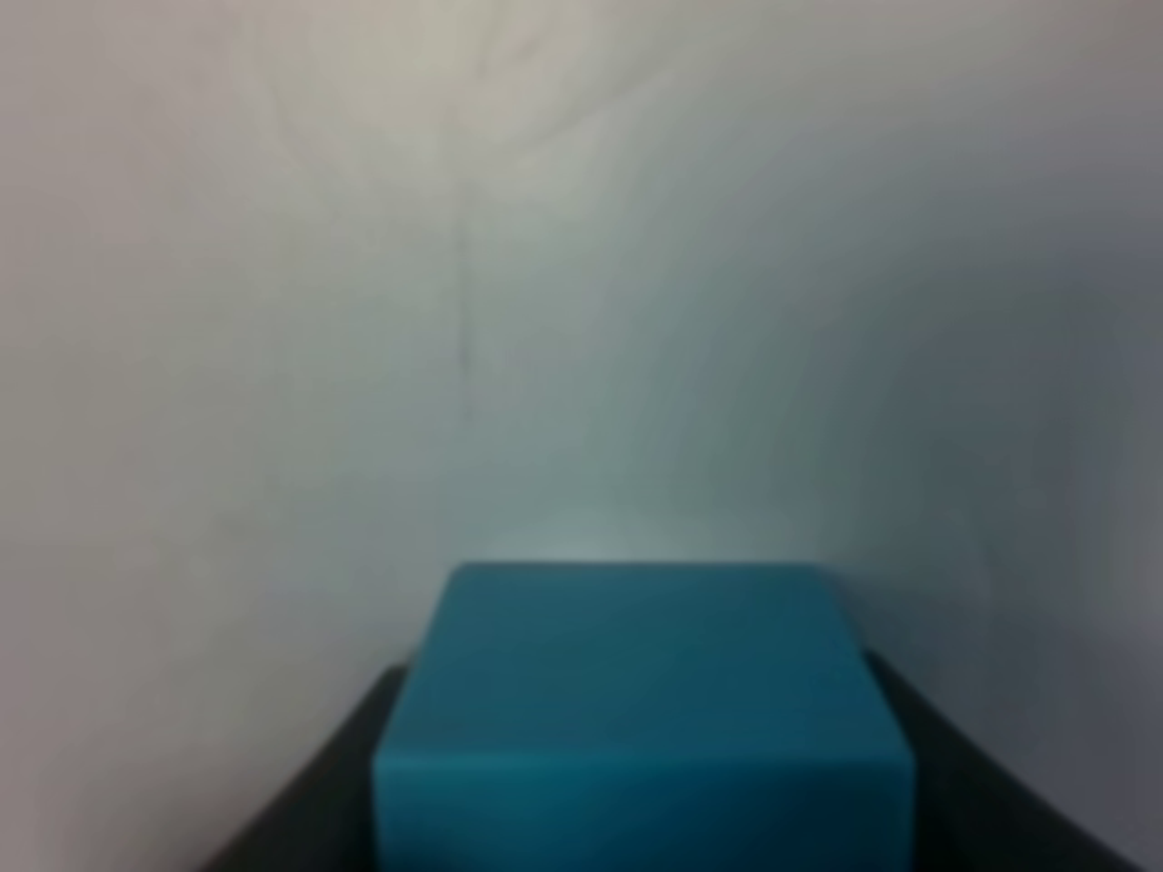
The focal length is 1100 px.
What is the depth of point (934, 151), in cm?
10.5
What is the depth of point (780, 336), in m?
0.110
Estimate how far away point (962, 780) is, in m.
0.092
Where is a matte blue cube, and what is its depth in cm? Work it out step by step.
Position in the image: (600, 718)
Edges: (393, 718), (891, 718)
Span in pixels = 891 − 393 = 498 px
Physical span ≈ 4.2 cm
Distance from the camera = focal length × physical span / span in pixels = 1100 × 4.2 / 498 = 9.3 cm
